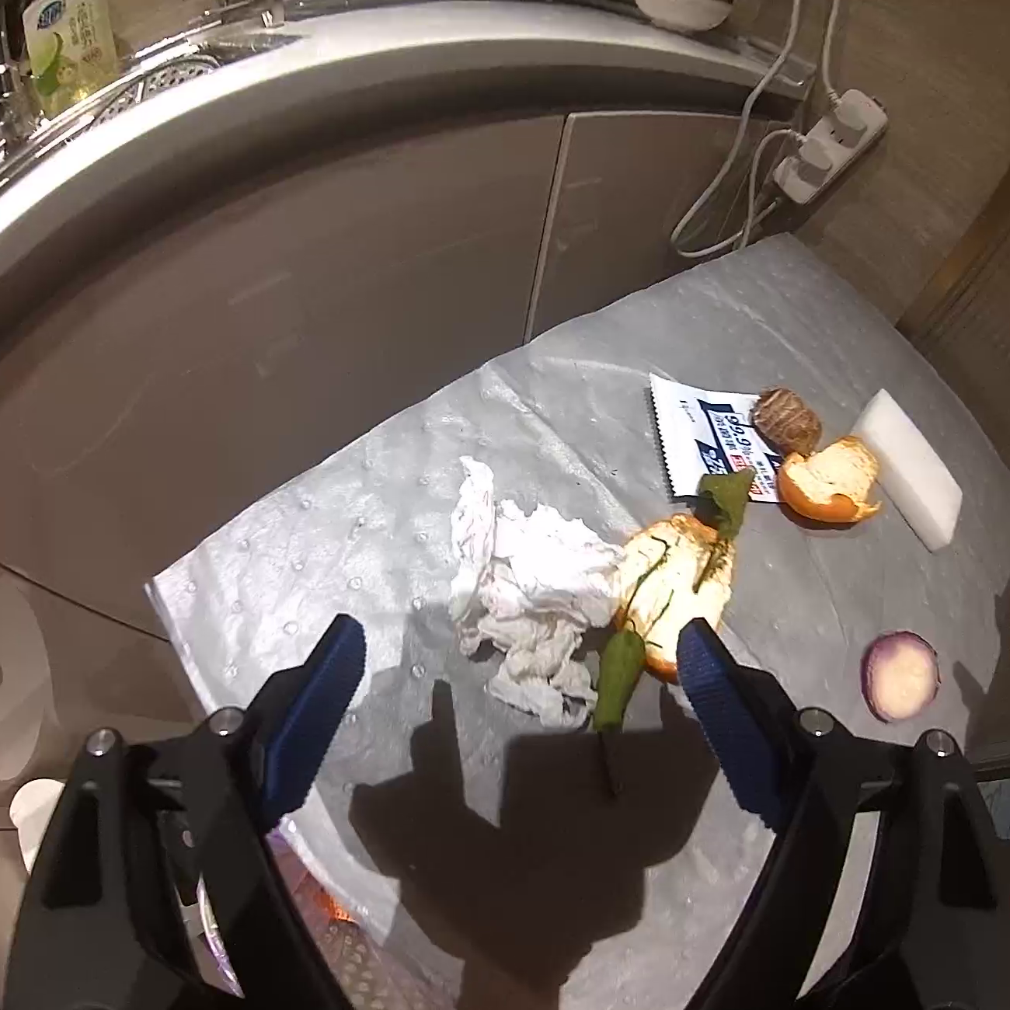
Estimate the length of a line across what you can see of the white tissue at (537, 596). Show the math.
Real span ≈ 5.6 cm
Edge pixels: (452, 582), (614, 609)
Apparent span = sqrt((614 - 452)^2 + (609 - 582)^2) = 164 px
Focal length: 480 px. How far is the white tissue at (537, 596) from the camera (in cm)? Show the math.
Depth = focal length * real span / apparent span = 480 * 5.6 / 164 = 16.4 cm
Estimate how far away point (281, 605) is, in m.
0.181
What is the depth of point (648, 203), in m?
0.343
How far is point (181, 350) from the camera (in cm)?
19.1
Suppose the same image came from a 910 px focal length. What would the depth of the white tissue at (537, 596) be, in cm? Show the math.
Depth = focal length * real span / apparent span = 910 * 5.6 / 164 = 31.1 cm
